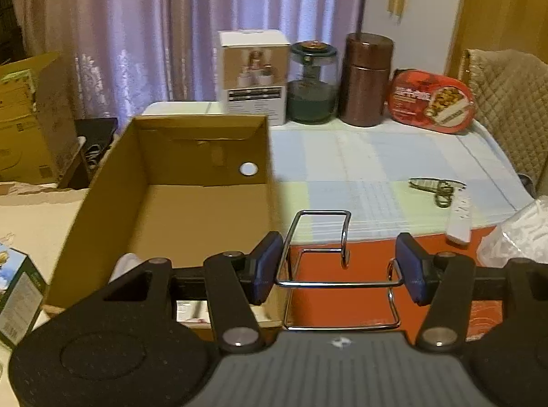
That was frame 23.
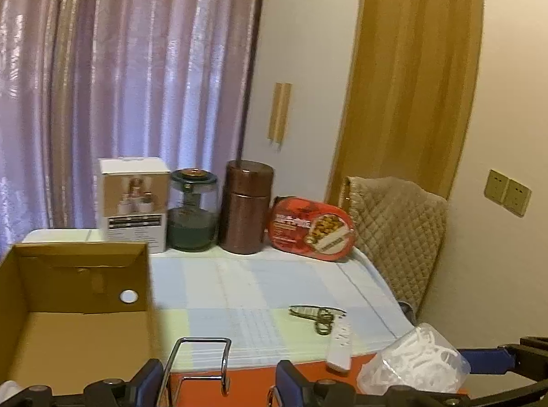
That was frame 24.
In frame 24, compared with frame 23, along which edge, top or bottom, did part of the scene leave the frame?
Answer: bottom
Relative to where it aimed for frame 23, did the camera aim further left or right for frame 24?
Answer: right
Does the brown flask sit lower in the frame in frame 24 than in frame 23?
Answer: yes
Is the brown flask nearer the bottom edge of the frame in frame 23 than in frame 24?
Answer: no
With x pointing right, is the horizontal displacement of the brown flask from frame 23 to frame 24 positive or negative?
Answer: negative
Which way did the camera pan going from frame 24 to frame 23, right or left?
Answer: left
